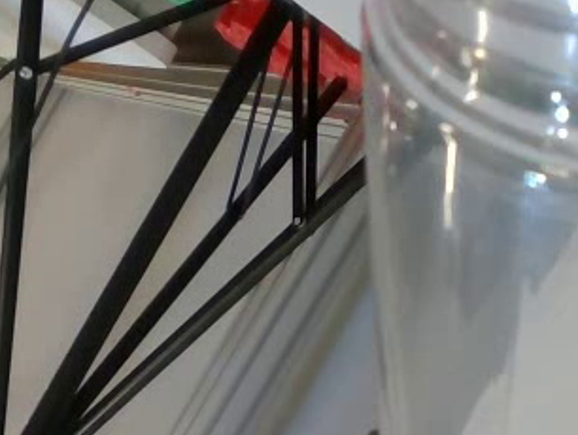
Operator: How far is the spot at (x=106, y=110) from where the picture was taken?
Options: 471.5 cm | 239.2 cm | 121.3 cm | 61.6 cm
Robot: 239.2 cm
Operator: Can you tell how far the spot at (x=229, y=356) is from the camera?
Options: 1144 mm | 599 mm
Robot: 1144 mm
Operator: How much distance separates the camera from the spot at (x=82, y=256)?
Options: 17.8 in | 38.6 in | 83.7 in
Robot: 83.7 in
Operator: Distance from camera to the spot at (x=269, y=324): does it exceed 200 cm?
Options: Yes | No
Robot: No
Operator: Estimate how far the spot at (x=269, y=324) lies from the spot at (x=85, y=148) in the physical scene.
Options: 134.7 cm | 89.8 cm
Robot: 134.7 cm
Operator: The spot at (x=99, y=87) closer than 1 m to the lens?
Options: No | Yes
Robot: No
